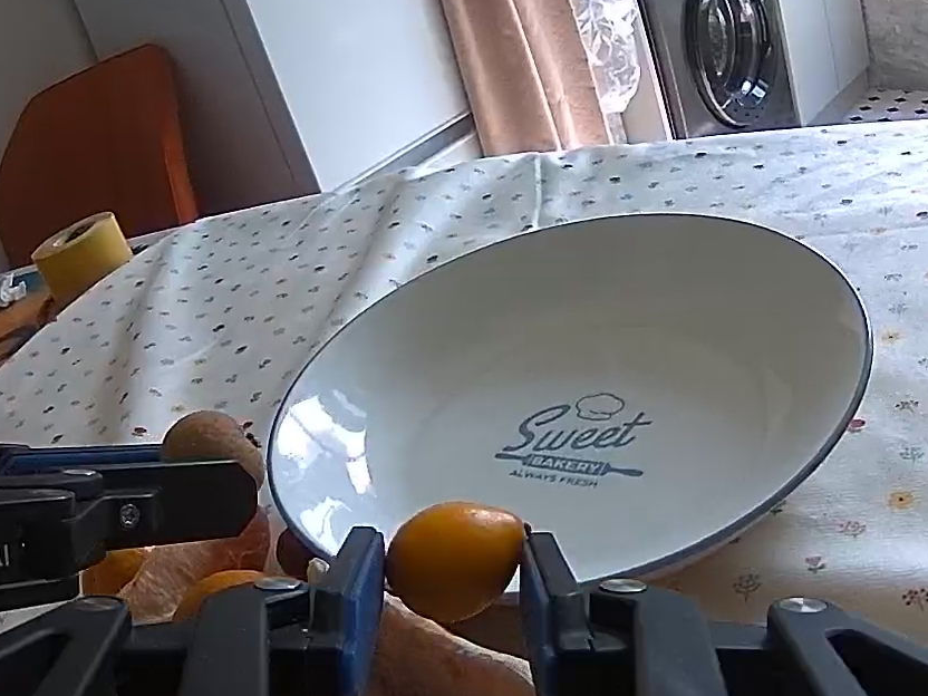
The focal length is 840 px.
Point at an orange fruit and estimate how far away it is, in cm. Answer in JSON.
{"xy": [454, 556], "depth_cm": 12.9}
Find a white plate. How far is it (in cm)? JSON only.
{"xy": [634, 384], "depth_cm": 30.1}
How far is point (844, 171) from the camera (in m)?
0.411
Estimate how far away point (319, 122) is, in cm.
111.8
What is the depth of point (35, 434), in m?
0.436
